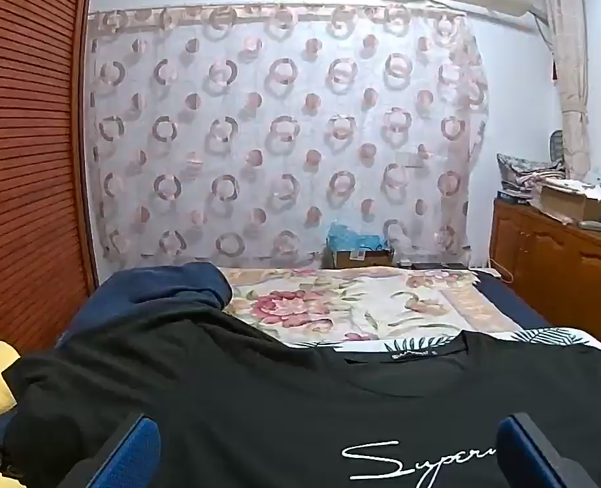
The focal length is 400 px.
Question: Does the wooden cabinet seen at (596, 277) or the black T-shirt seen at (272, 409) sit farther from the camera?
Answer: I'd go with the wooden cabinet.

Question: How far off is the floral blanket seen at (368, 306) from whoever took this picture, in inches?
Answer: It's 48.0 inches away.

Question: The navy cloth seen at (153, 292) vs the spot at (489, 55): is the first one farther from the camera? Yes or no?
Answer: no

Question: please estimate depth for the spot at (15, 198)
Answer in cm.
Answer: That's 79.0 centimetres.

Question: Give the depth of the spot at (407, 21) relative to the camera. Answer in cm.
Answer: Approximately 190.9 centimetres.

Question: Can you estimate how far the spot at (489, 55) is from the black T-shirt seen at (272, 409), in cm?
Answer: My estimate is 233.8 centimetres.

